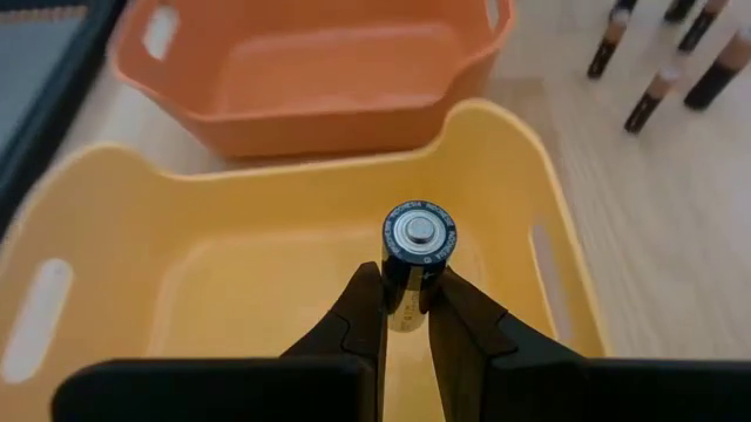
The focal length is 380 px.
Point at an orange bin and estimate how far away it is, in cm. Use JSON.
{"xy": [285, 76], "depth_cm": 28.1}
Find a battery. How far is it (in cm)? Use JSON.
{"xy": [418, 224], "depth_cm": 7.8}
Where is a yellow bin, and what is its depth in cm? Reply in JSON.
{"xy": [162, 264], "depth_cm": 20.6}
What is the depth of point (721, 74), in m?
0.21
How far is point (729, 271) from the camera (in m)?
0.18
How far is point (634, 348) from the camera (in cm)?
17.3
